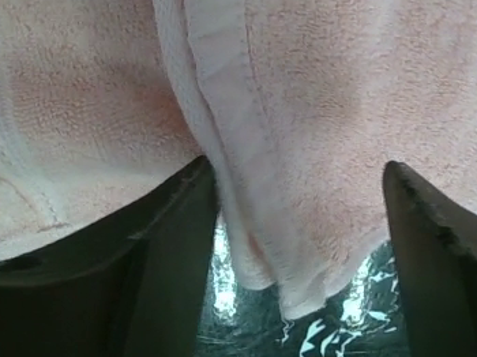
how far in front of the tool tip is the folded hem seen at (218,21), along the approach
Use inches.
1.0 inches
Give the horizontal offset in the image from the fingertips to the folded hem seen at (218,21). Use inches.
left: 0.9 inches
